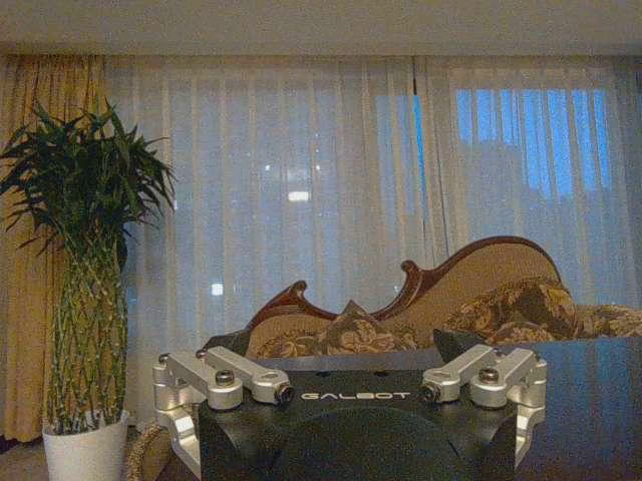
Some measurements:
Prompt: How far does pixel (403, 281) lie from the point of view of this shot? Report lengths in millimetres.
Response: 2657

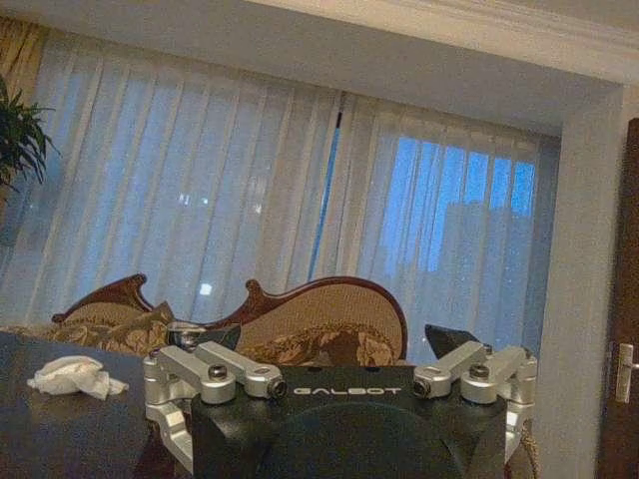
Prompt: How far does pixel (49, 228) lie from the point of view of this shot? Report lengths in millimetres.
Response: 2544

